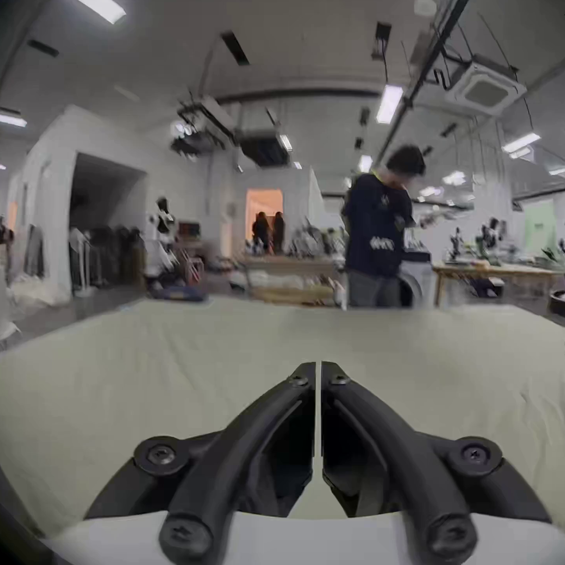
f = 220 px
Check whether the shirt located at (378, 209) measures more than 3 feet from side to side.
(a) Yes (b) No
b
